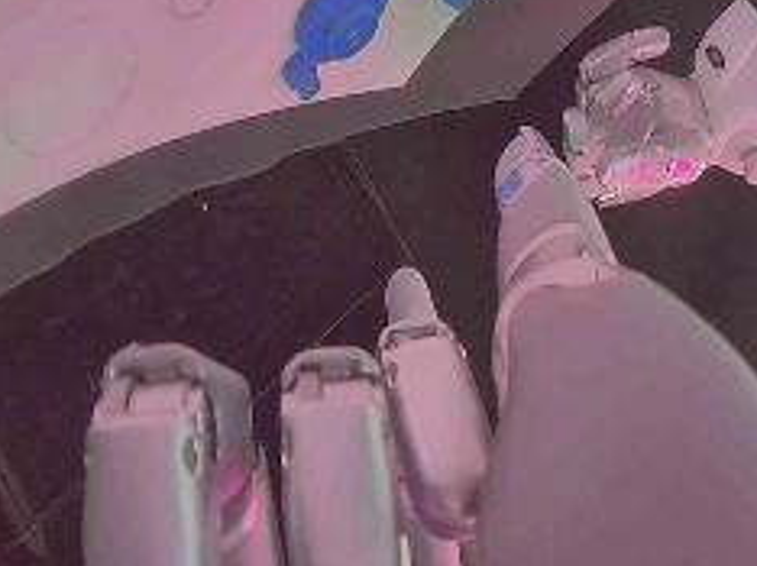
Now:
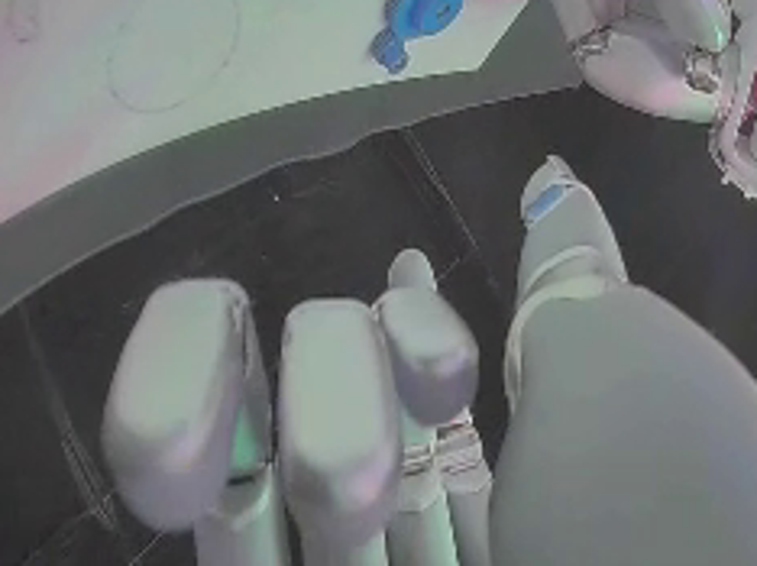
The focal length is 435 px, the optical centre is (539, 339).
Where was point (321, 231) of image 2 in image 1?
[250, 242]
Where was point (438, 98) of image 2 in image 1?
[360, 116]
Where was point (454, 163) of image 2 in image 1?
[387, 171]
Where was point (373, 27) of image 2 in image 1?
[282, 52]
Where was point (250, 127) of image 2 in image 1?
[158, 158]
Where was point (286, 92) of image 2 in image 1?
[193, 121]
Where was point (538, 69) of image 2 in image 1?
[467, 85]
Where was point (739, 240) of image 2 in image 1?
[673, 251]
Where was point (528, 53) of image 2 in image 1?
[456, 70]
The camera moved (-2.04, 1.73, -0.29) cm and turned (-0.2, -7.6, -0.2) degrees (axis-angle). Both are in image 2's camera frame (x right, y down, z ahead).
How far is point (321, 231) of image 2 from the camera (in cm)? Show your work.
In image 1: (250, 242)
Lens distortion: too large to triangulate
Depth: about 73.1 cm
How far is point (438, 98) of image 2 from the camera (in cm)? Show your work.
In image 1: (360, 116)
Lens distortion: too large to triangulate
Depth: about 40.4 cm
